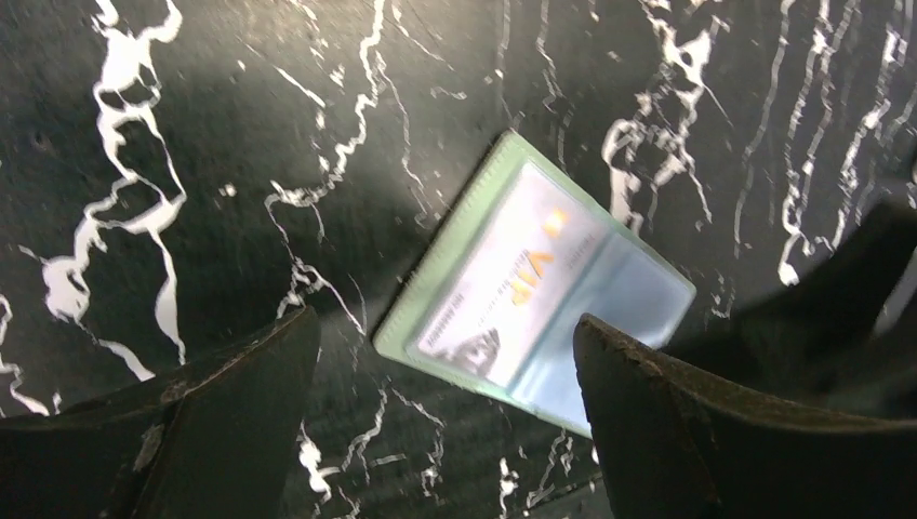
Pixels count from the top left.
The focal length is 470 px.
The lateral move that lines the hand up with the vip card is 2.1 cm to the right.
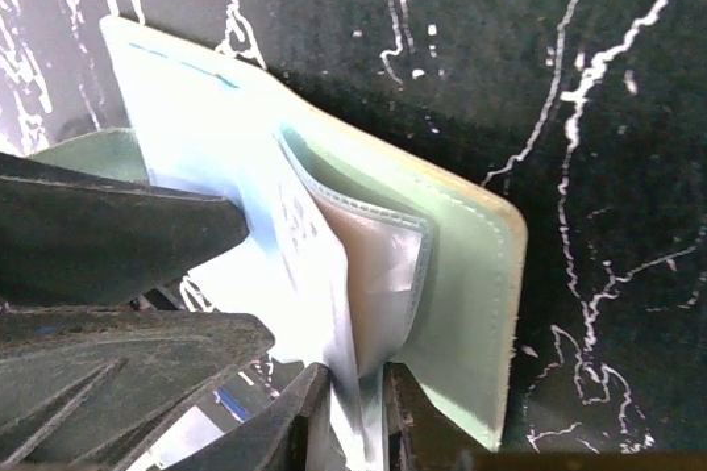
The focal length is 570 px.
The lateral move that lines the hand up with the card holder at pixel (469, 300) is 2.8 cm to the right.
